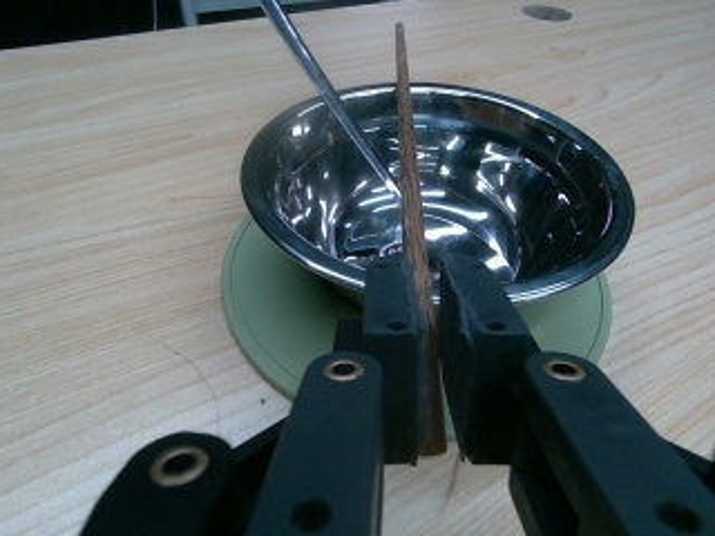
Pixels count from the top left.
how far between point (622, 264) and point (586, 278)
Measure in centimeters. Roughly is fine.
About 10 centimetres
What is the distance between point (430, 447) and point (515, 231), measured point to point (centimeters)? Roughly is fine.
About 13 centimetres
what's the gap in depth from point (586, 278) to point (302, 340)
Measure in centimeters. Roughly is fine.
About 4 centimetres
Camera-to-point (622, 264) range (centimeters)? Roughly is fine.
About 21 centimetres
